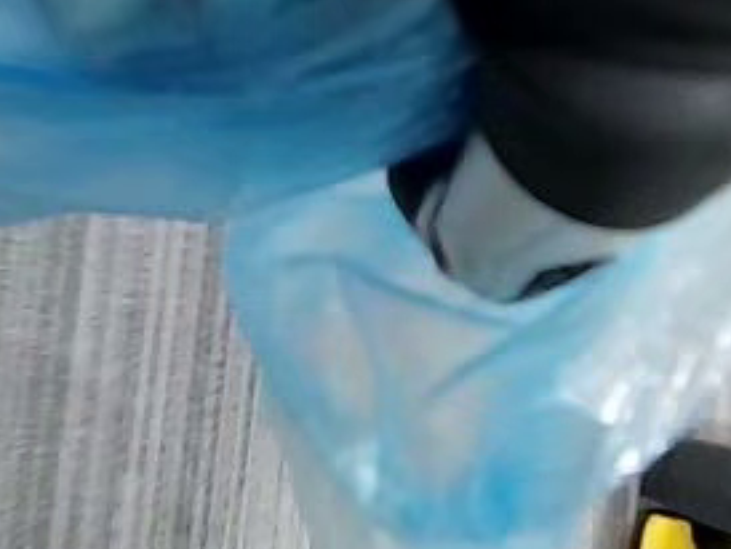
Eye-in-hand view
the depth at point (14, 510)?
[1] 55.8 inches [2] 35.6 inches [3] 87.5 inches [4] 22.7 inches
[4] 22.7 inches
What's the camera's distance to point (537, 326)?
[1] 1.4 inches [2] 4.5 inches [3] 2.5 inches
[2] 4.5 inches
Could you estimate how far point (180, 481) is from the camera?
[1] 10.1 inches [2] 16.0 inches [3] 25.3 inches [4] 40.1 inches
[3] 25.3 inches
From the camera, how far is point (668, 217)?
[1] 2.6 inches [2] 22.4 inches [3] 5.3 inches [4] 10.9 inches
[1] 2.6 inches
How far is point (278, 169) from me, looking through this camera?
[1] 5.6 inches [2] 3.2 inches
[2] 3.2 inches
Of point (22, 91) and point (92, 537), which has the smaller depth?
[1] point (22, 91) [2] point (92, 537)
[1] point (22, 91)
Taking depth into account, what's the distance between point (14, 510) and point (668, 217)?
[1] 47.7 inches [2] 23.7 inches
[2] 23.7 inches
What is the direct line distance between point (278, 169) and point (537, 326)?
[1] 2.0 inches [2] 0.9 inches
[1] 2.0 inches
